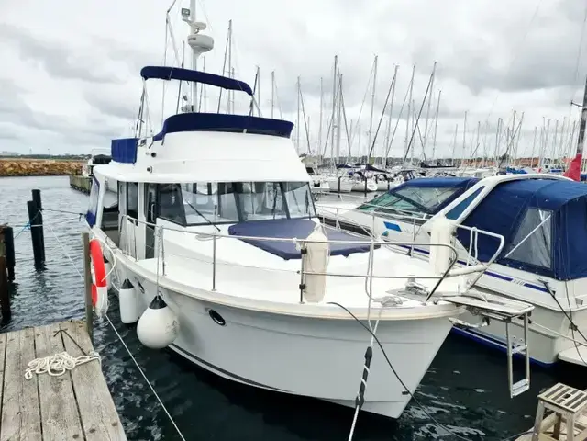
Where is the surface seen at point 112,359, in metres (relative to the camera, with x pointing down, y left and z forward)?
(2.30, 3.00, 6.94)

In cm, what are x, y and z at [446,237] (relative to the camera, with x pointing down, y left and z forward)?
(20, -180, 493)

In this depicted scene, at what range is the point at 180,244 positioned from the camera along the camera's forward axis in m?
6.03

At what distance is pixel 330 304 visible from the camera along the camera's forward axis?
13.9 ft

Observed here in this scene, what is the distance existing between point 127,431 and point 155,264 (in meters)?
2.15

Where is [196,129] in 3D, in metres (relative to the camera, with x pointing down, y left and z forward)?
(-1.53, 1.62, 7.00)

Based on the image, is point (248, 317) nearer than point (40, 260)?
Yes

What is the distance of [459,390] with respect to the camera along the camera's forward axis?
6414 mm

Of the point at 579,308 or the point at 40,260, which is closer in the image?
the point at 579,308

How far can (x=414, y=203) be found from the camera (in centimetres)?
1014

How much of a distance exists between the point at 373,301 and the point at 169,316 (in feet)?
8.36

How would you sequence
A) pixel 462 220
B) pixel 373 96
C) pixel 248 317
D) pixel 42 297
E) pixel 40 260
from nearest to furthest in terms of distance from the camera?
1. pixel 248 317
2. pixel 462 220
3. pixel 42 297
4. pixel 40 260
5. pixel 373 96

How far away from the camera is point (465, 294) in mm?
4348

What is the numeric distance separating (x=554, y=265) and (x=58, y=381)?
23.7ft

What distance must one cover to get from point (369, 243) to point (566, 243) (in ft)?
15.0

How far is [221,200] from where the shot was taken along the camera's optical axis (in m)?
6.63

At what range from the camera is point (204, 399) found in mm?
5660

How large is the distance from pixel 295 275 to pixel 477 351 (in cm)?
465

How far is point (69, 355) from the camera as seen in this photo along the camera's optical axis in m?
4.68

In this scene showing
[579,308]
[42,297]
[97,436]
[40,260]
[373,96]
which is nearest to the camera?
[97,436]

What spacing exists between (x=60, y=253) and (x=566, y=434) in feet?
50.5

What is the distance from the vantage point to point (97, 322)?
27.9 feet

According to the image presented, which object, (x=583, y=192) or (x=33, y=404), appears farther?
(x=583, y=192)
